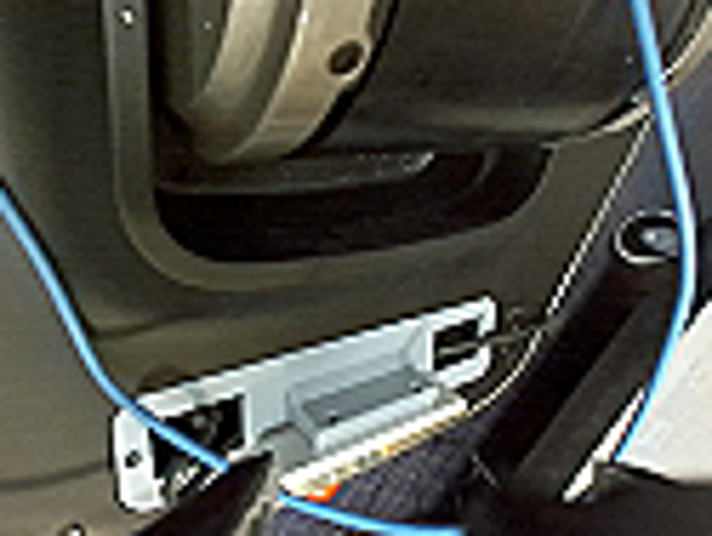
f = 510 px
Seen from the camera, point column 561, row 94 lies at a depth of 16 cm.
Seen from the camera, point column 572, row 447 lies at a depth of 90 cm.
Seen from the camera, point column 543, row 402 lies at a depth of 119 cm.
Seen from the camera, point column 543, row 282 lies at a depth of 33 cm.
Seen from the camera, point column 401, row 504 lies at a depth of 99 cm.
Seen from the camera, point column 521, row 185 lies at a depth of 26 cm.
